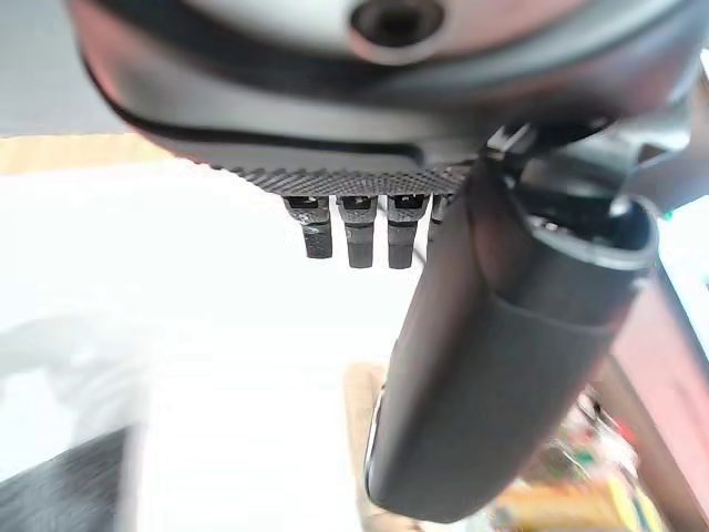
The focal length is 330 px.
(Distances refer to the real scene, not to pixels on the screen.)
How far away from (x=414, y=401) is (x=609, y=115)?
0.195 feet

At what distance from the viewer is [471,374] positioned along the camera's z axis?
0.060 m

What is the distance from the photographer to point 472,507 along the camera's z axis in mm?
82

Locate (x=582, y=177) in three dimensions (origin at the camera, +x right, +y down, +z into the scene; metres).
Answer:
(0.031, -0.015, 0.050)

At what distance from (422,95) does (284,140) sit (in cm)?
2.4

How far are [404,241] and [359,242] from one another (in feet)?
0.080

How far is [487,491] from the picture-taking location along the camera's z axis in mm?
78

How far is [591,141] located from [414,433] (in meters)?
0.063

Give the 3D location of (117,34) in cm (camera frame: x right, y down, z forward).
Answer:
(-3.4, -3.3, 4.5)

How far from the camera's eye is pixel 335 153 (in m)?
0.061

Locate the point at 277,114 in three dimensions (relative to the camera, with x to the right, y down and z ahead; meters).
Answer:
(-0.015, -0.026, 0.052)

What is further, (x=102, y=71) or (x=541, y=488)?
(x=541, y=488)

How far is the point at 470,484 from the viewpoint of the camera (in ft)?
0.251

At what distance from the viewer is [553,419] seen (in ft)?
0.205

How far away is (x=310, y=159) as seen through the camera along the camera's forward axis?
0.063 m

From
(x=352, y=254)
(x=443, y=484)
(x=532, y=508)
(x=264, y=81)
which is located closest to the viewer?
(x=264, y=81)

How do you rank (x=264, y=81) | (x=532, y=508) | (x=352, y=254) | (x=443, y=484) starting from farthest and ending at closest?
(x=532, y=508)
(x=352, y=254)
(x=443, y=484)
(x=264, y=81)

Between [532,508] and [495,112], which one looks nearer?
[495,112]

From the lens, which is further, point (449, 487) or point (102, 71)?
point (449, 487)

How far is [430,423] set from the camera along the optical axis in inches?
2.74

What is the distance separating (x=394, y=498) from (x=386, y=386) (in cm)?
2.7

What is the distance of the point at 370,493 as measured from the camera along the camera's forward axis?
0.092 metres
